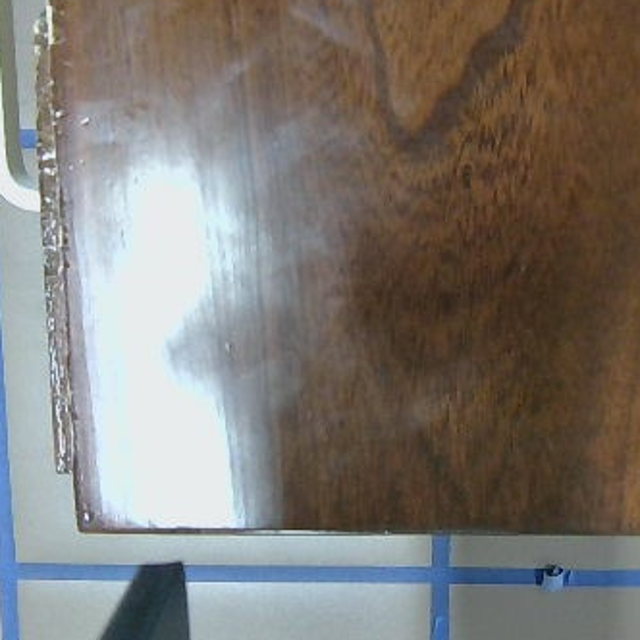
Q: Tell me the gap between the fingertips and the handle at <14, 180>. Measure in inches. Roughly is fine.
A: The fingertips are 9 in from the handle at <14, 180>.
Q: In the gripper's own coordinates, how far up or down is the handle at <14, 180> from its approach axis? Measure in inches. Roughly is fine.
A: The gripper's vertical error to the handle at <14, 180>, expressed in its own frame, is 3 in up.
